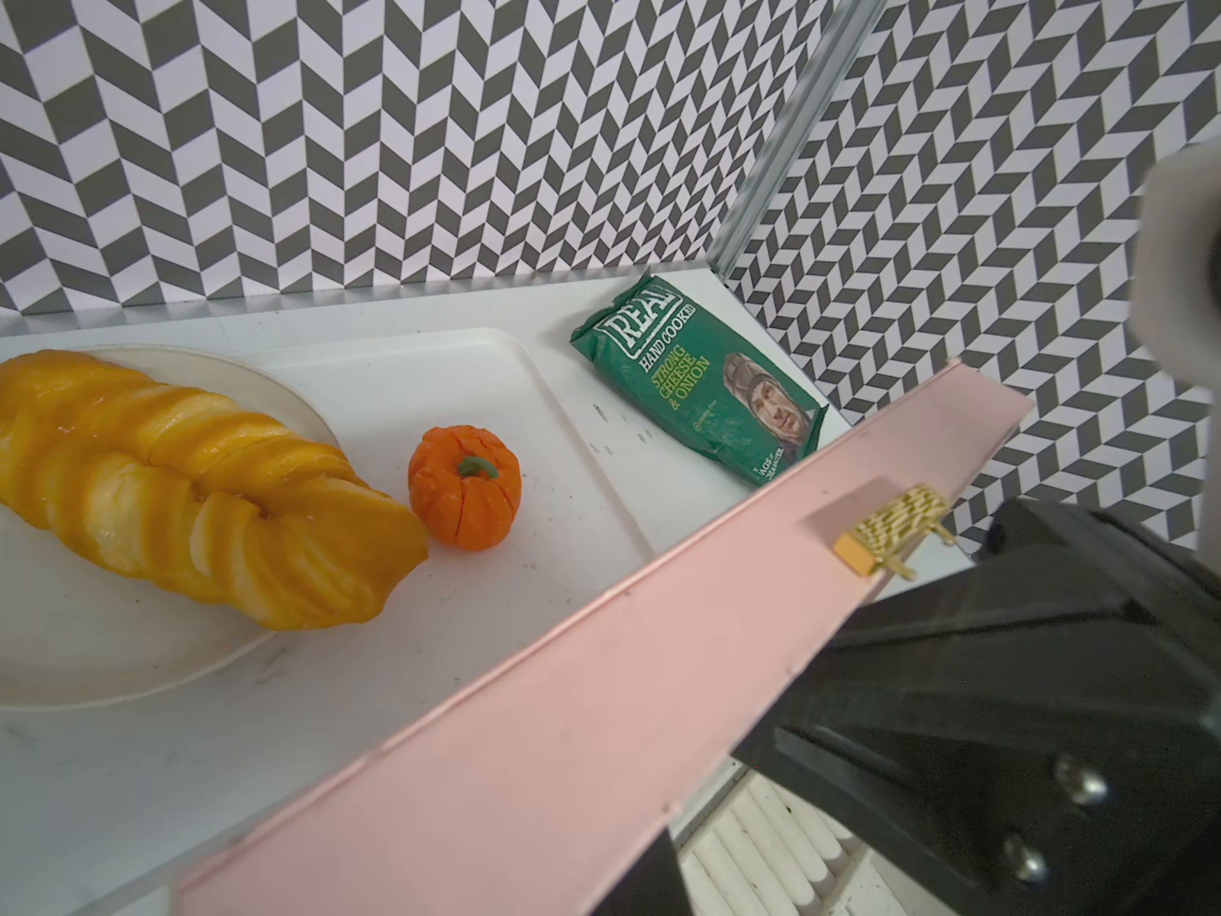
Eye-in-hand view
<question>Suppose the lens faces south horizontally: is the glazed orange pastry more to the west or east of the image centre?</question>
<answer>east</answer>
<question>Say someone nudges the glazed orange pastry straight toward the middle of the picture. Would it slide left or right?</question>
<answer>right</answer>
